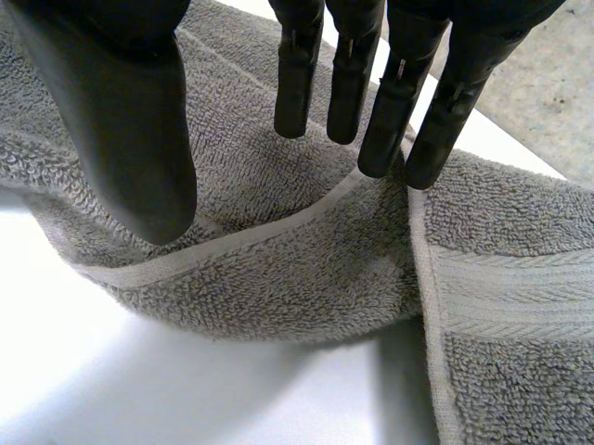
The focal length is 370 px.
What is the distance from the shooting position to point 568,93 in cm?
53.1

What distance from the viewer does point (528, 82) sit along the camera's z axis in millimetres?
557

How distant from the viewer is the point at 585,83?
51.6 centimetres

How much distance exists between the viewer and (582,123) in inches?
20.94

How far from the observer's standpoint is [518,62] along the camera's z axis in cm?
55.8

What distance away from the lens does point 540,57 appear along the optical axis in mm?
538

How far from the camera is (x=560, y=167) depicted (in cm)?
56.5
